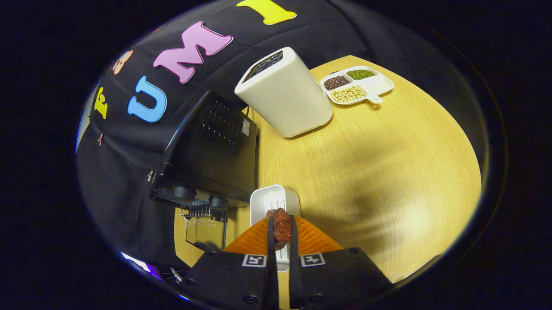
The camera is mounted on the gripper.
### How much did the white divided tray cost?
The photo can't show what the tray cost, so I can't tell.

### need distance the toaster oven located at [216, 150] to the point at [220, 136]
In centimetres, please.
about 3.7 cm

### Has the toaster oven located at [216, 150] got more than 38 cm of space between it and the camera? Reply YES or NO.
NO

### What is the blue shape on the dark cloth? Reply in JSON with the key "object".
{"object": "letter U"}

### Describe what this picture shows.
A wide-angle view from a gripper holding a reddish-brown item over a small white dish on a wooden table, with a black oven-like appliance, a white container, a divided tray of beans or grains, and colorful letters on a dark cloth.

